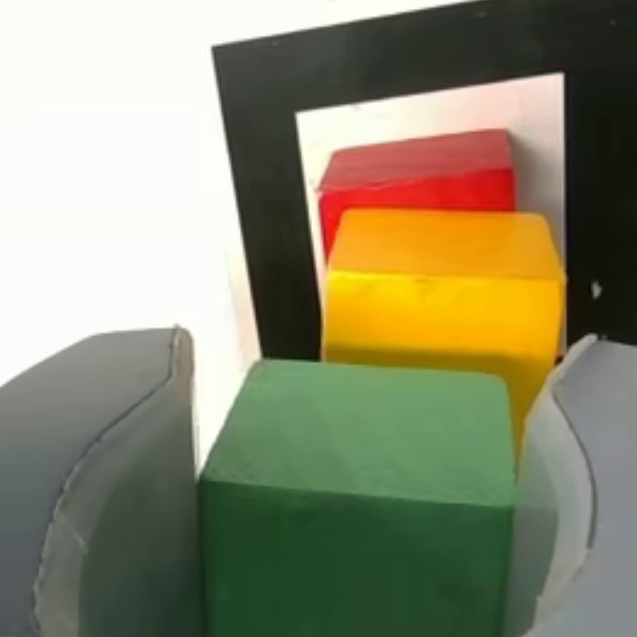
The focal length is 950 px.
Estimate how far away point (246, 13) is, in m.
0.222
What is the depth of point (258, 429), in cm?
13.3
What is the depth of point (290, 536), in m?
0.120
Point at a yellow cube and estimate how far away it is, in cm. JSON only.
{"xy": [441, 297], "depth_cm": 16.1}
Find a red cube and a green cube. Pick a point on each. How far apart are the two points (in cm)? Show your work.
Red cube: pixel (419, 171), depth ~ 19.8 cm
Green cube: pixel (353, 528), depth ~ 11.8 cm
Offset across the image ~ 7.2 cm
Depth offset = 19.8 - 11.8 = 8.0 cm
Distance = sqrt(offset across the image**2 + depth offset**2) = sqrt(7.2**2 + 8.0**2) = 10.8 cm
